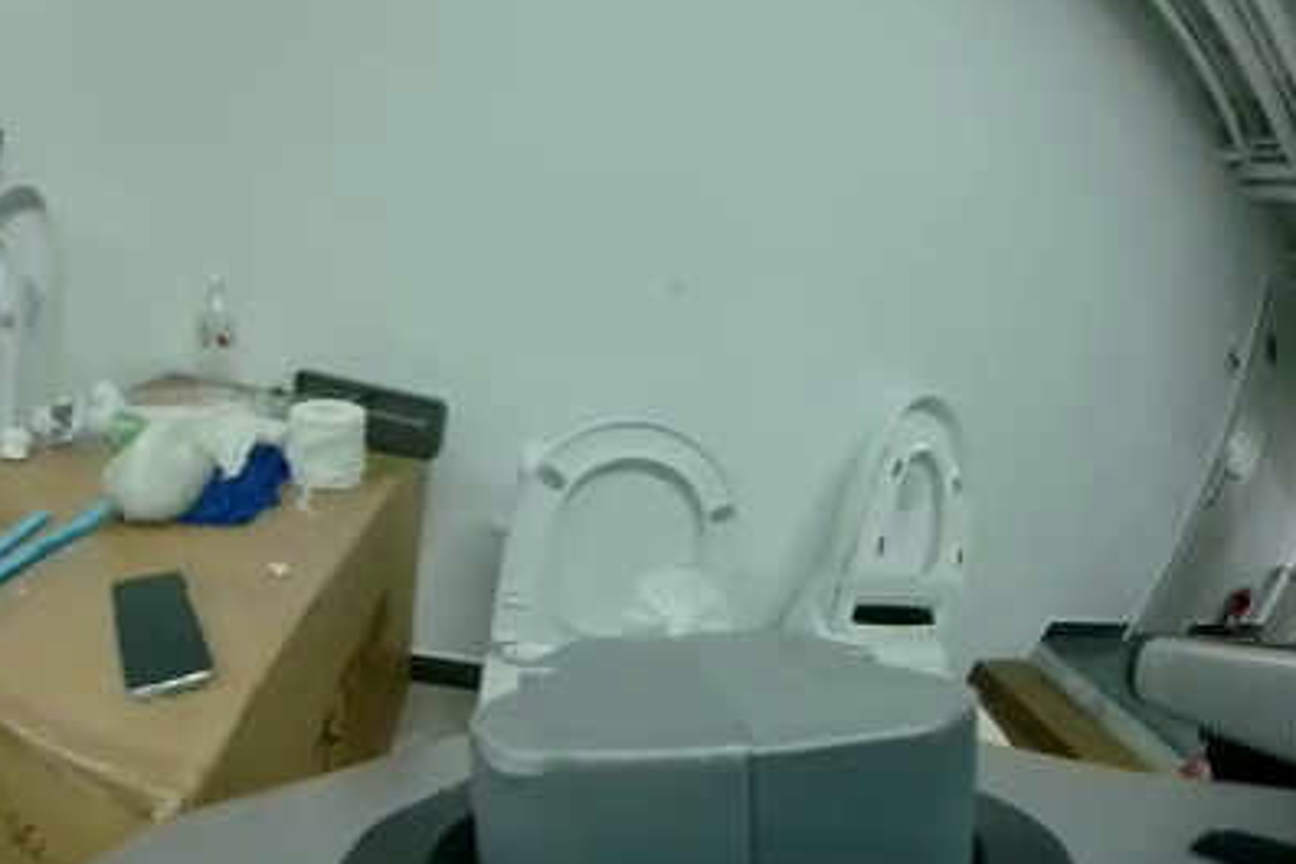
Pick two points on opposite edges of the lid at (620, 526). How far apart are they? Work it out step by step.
Actual span ~ 36.0 cm
Edge pixels: (504, 557), (732, 498)
Span in pixels = sqrt((732 - 504)**2 + (557 - 498)**2) = 236 px
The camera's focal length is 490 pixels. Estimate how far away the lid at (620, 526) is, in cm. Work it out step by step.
Depth = focal length * actual span / span in pixels = 490 * 36.0 / 236 = 74.7 cm
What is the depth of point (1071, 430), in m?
1.341
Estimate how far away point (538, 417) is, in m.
0.946
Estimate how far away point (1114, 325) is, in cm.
126.2
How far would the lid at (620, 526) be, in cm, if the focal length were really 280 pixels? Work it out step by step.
Depth = focal length * actual span / span in pixels = 280 * 36.0 / 236 = 42.7 cm
